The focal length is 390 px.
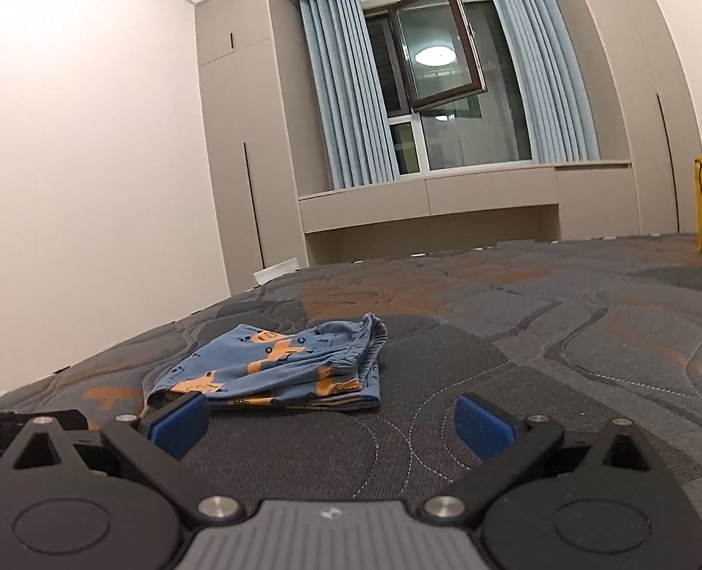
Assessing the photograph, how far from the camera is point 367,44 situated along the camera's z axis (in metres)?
2.195

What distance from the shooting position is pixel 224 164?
212.5cm

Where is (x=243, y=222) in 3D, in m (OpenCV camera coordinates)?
(-0.620, -0.367, 2.154)

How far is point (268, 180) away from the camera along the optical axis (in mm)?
2070

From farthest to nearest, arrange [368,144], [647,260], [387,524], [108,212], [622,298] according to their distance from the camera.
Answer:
[368,144], [108,212], [647,260], [622,298], [387,524]

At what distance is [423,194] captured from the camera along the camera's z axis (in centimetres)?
186.7

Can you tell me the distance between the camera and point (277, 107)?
198.0 cm

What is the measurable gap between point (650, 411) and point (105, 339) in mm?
1731

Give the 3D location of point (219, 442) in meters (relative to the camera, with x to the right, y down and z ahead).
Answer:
(-0.106, 0.127, 0.282)

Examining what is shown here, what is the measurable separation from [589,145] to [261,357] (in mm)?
2393

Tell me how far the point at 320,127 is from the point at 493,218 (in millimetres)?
1268

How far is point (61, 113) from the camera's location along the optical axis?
3.898ft

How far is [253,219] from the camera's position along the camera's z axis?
7.010ft

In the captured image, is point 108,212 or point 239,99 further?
point 239,99

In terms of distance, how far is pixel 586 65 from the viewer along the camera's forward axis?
5.685ft

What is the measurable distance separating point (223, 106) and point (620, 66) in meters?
2.292

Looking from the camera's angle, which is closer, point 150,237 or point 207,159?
point 150,237
